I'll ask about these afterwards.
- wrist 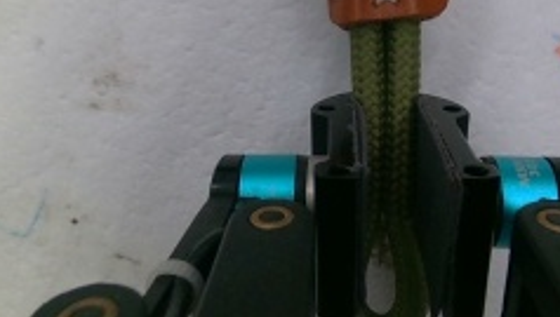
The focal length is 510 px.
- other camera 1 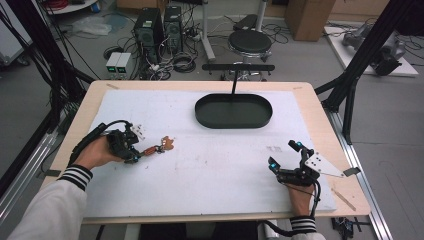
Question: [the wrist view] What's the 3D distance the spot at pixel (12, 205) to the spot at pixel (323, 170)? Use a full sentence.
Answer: The straight-line distance between the spot at pixel (12, 205) and the spot at pixel (323, 170) is 0.092 m.

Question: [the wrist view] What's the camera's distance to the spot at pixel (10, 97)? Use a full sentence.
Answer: Seen from the camera, the spot at pixel (10, 97) lies at a depth of 0.128 m.

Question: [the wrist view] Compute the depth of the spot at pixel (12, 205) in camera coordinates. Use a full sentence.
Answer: The distance between the lens and the spot at pixel (12, 205) is 0.132 m.

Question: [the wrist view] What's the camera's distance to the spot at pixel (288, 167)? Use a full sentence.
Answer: The camera's distance to the spot at pixel (288, 167) comes out to 0.077 m.

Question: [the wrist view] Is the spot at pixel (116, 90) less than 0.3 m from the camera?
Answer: yes

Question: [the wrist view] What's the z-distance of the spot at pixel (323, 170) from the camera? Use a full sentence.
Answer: The z-distance from the camera to the spot at pixel (323, 170) is 0.073 m.

